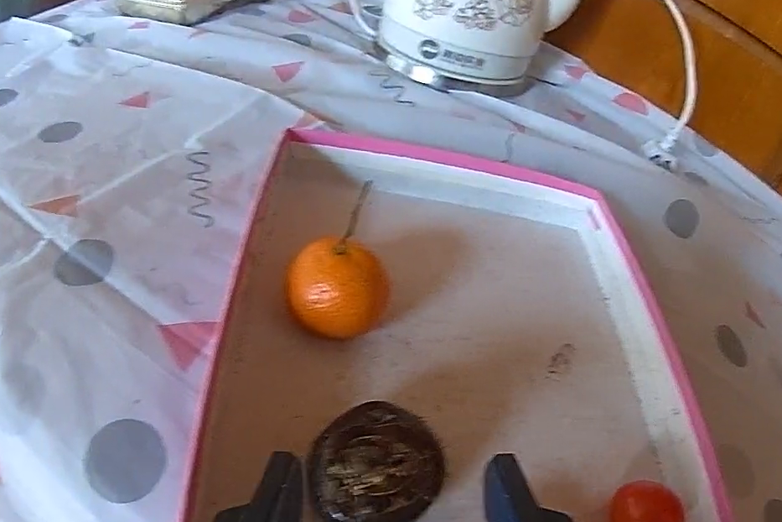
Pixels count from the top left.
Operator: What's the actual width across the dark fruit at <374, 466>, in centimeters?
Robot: about 4.4 cm
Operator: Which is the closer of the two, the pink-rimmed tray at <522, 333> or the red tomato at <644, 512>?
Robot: the red tomato
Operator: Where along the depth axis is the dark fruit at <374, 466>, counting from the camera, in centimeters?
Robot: about 15.2 cm
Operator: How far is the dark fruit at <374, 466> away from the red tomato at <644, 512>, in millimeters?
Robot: about 100 mm
